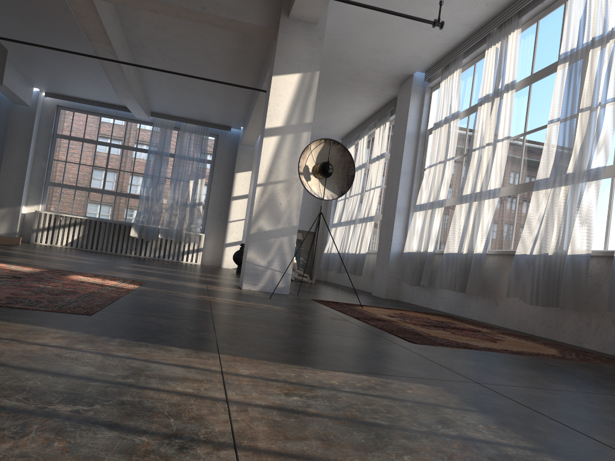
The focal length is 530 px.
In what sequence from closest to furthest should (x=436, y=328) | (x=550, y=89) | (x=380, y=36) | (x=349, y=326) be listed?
(x=349, y=326) < (x=436, y=328) < (x=550, y=89) < (x=380, y=36)

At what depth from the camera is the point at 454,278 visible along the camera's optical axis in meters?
6.84

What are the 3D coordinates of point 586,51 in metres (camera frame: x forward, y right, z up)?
(5.30, 2.55, 1.90)

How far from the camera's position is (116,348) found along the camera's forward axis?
2.01 metres

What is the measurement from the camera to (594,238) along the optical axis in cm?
495

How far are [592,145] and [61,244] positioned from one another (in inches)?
515

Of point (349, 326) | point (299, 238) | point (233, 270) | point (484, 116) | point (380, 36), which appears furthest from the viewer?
point (299, 238)

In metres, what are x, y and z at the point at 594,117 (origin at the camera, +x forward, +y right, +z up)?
(5.04, 2.51, 1.18)

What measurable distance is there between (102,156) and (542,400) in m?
14.5

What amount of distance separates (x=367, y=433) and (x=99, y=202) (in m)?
14.6

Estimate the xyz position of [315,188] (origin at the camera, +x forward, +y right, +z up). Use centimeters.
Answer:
(632, -17, 64)

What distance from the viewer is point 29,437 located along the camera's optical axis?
105cm

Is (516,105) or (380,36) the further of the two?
(380,36)

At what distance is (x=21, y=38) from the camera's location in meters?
10.2

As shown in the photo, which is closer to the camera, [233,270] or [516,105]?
[516,105]

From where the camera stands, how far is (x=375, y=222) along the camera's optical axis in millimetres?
11802

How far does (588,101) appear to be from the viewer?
16.7 feet

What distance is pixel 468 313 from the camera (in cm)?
679

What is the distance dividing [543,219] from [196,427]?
15.6 feet

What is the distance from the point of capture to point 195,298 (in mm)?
4521

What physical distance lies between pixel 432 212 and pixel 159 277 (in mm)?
4073

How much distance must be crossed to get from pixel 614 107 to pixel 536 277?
169 centimetres

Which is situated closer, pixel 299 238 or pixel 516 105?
pixel 516 105
